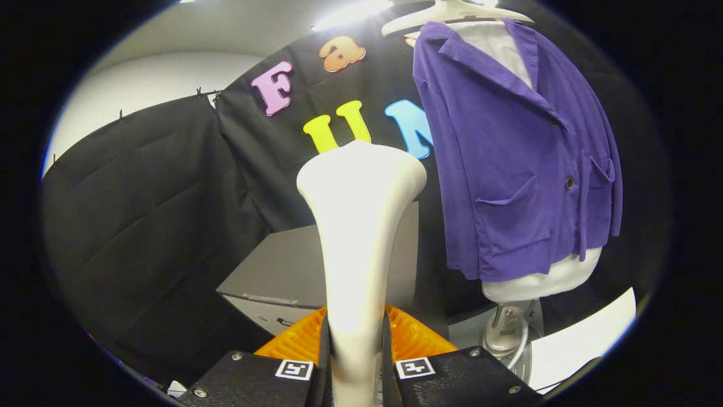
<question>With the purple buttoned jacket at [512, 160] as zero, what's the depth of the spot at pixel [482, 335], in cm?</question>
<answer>56.8cm.</answer>
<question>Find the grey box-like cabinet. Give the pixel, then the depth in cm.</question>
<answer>[281, 266], 45.9cm</answer>
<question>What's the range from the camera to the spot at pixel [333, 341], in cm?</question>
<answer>9.9cm.</answer>
